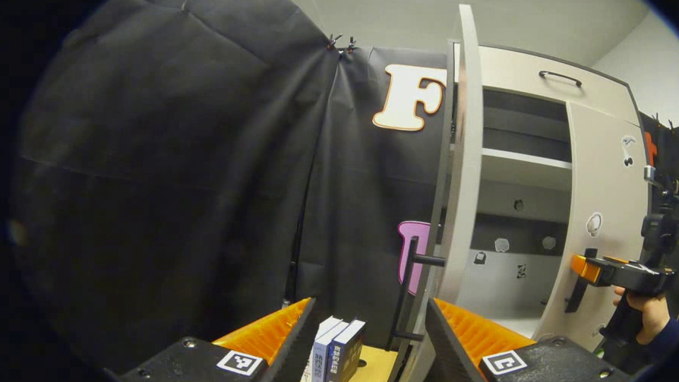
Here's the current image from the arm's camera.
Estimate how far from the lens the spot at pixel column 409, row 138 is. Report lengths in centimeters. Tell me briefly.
Depth: 73.9 centimeters.
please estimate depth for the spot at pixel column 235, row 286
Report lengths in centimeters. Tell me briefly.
About 53.4 centimeters from the camera.
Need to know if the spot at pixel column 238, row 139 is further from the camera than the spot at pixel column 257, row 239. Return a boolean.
false
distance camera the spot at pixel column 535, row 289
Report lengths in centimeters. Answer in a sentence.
It's 48.0 centimeters away.
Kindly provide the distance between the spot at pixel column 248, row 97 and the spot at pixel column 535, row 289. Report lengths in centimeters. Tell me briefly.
About 97.3 centimeters.
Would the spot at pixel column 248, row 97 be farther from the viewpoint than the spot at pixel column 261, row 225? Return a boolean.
false
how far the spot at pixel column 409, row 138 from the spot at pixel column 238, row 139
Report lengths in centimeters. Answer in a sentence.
They're about 51.5 centimeters apart.
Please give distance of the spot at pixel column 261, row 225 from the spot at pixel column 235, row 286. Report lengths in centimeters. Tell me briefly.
Approximately 19.7 centimeters.
